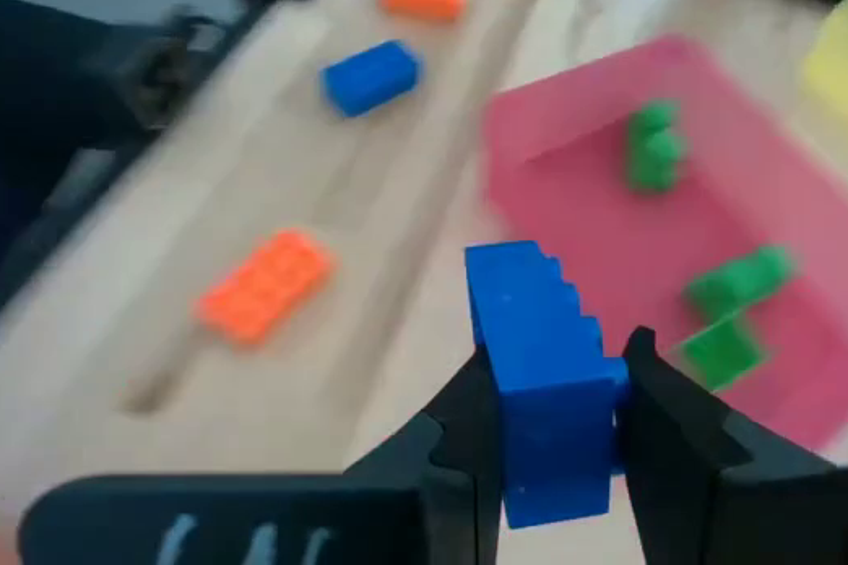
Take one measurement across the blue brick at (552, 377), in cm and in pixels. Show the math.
Physical span ~ 2.3 cm
Edge pixels: (496, 387), (624, 366)
Span in the image = sqrt((624 - 496)**2 + (387 - 366)**2) = 130 px
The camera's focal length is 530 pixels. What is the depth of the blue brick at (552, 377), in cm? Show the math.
Distance from the camera = focal length * physical span / span in the image = 530 * 2.3 / 130 = 9.4 cm
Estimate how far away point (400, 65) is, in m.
0.375
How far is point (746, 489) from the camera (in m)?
0.054
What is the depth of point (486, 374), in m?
0.089
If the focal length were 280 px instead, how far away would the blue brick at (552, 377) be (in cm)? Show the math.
Distance from the camera = focal length * physical span / span in the image = 280 * 2.3 / 130 = 5.0 cm
